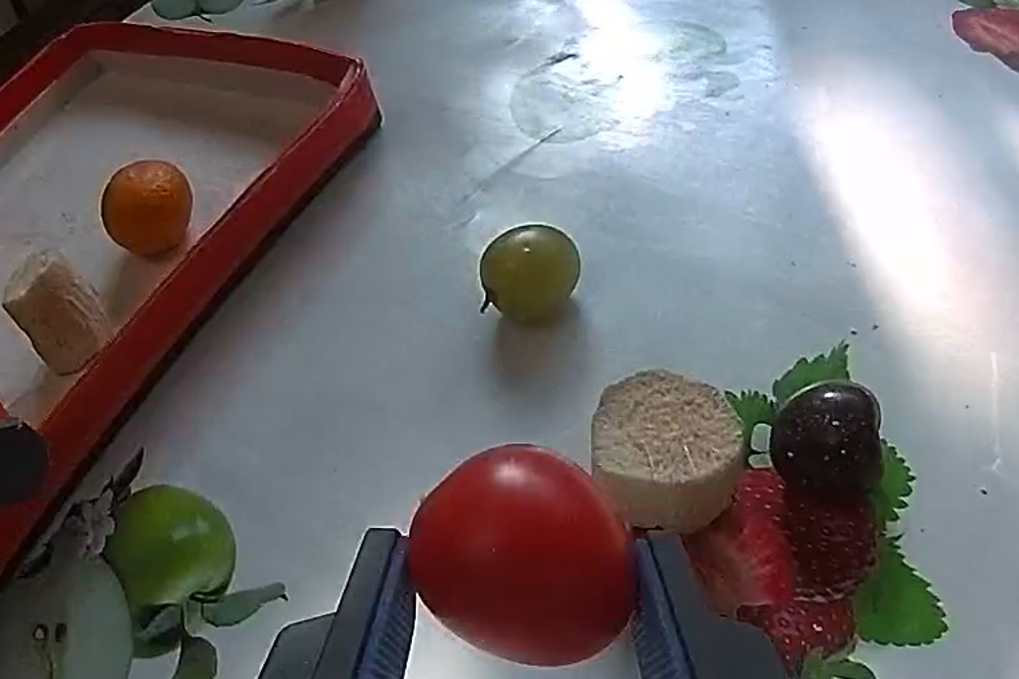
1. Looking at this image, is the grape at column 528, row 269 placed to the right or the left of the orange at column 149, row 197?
Right.
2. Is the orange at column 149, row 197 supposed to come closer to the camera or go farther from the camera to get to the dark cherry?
Closer.
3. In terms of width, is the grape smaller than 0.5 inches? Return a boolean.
False
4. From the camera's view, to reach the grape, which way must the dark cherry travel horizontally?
Left.
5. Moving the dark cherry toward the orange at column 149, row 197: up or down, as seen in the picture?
Up.
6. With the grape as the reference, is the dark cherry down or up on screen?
Down.
